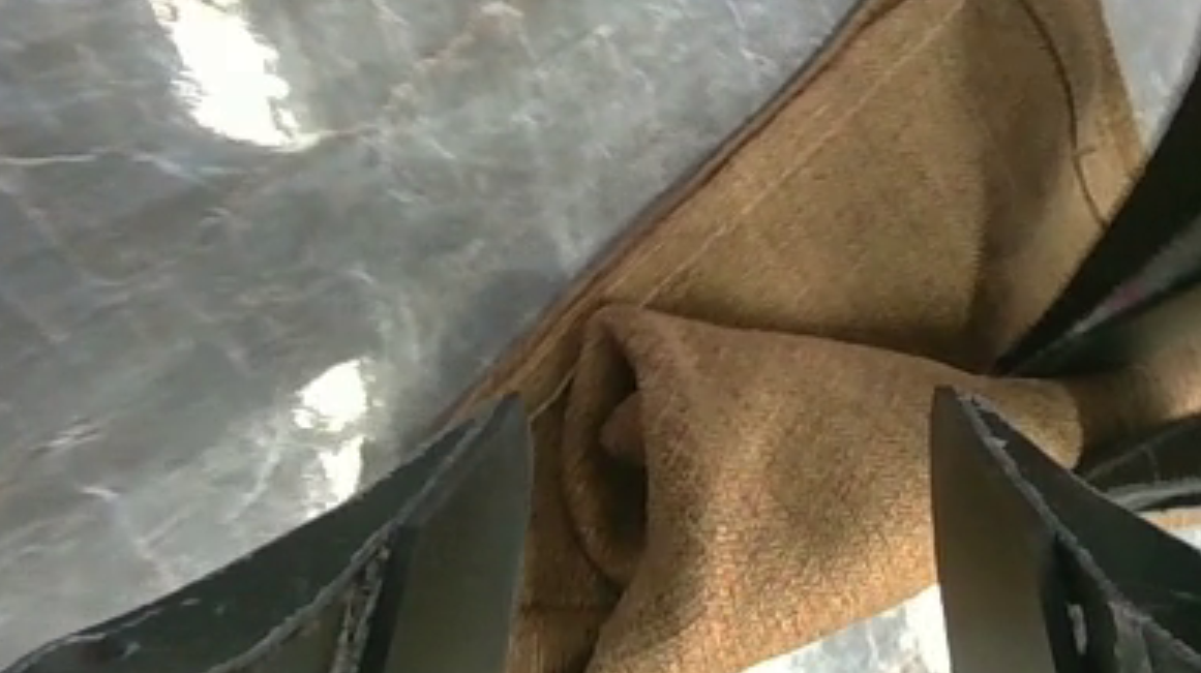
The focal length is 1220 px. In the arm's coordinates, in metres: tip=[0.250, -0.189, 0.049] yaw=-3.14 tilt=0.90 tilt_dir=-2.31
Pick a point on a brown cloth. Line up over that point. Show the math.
Brown cloth: pixel (727, 392)
Going straight down, the gripper lands at: (544, 345)
Offset right in the image ≈ 0.018 m
Offset up in the image ≈ -0.006 m
Image right, in the arm's axes = (cos(yaw), sin(yaw)) = (cos(-3.14), sin(-3.14)) = (-1.000, -0.002)
Image up, in the arm's axes = (-sin(yaw), cos(yaw)) = (0.002, -1.000)
Move = offset right · image right + offset up · image up = 0.018 · (-1.000, -0.002) + (-0.006) · (0.002, -1.000) = (-0.018, 0.006) m
Target = tip + move = (0.250, -0.189) + (-0.018, 0.006) = (0.232, -0.183) m
Length of the move = √((-0.018)² + 0.006²) = 0.019 m
Already lined up (within 0.02 m)? 0.019 < 0.02, so yes
